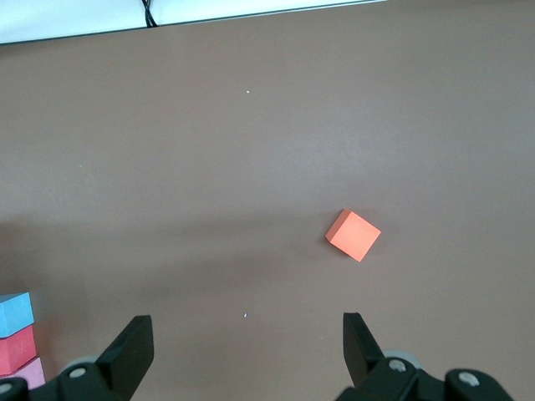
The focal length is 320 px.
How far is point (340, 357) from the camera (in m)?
0.594
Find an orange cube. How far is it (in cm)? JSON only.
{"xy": [353, 236], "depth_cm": 52.3}
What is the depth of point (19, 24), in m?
0.579
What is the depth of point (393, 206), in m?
0.576
